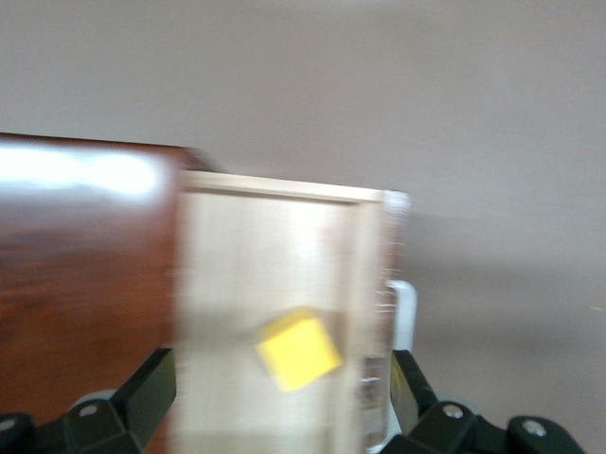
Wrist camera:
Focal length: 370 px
Input: Estimate the camera's range to the block at pixel (297, 348). Use a full sentence.
Output: Along the camera's viewing axis, the block at pixel (297, 348) is 30.2 cm out.
Input: For the log: distance between the spot at pixel (490, 305) and the block at pixel (297, 348)? Use a full sentence.
Output: The vector from the spot at pixel (490, 305) to the block at pixel (297, 348) has a length of 32.2 cm.
Input: Which of these is closer to the viewer: the spot at pixel (485, 217) or the spot at pixel (246, 201)? Use a full sentence.
Output: Between the spot at pixel (485, 217) and the spot at pixel (246, 201), the one closer to the camera is the spot at pixel (246, 201).
Input: How far from the camera would you say the spot at pixel (519, 146) is? Use a full sentence.
Output: The z-distance from the camera to the spot at pixel (519, 146) is 48.8 cm.
Input: Does the spot at pixel (490, 305) lie beyond 90 cm of the camera? Return a boolean.
Output: false
Input: How far is the spot at pixel (166, 425) from me, looking through this camera? Use a full sentence.
Output: The spot at pixel (166, 425) sits 26.5 cm from the camera.
Input: Given the spot at pixel (250, 358) and the spot at pixel (157, 184), return the one farther from the camera. Use a full sentence.
Output: Between the spot at pixel (250, 358) and the spot at pixel (157, 184), the one lying at greater depth is the spot at pixel (250, 358).
Input: Between the spot at pixel (519, 146) and the spot at pixel (250, 358), how far is it? Use a full sentence.
Output: Between the spot at pixel (250, 358) and the spot at pixel (519, 146), the distance is 43.6 cm.
